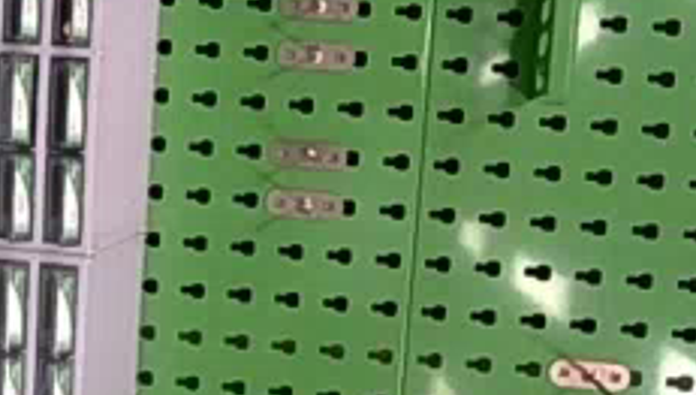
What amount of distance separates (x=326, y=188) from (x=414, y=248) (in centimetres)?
12.3

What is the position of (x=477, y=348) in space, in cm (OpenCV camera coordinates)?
(14.8, 17.4, 77.4)

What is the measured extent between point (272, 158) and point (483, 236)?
0.26 metres

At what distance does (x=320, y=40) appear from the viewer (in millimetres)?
748

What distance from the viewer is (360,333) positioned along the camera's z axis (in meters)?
0.78

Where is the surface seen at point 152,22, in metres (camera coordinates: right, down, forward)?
(-0.224, -0.199, 0.719)

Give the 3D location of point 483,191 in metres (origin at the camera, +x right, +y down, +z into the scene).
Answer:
(0.152, -0.007, 0.757)

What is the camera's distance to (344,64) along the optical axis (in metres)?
0.75

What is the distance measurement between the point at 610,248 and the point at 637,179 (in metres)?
0.09

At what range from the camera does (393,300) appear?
76.9 cm

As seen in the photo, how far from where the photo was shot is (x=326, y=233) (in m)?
0.77

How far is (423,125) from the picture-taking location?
2.466ft

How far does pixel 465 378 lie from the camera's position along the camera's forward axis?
778 mm

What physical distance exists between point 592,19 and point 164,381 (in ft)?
2.14

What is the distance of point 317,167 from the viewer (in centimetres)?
75.7

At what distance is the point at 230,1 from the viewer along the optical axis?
2.446ft

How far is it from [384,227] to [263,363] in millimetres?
218

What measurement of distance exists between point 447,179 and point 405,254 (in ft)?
0.33
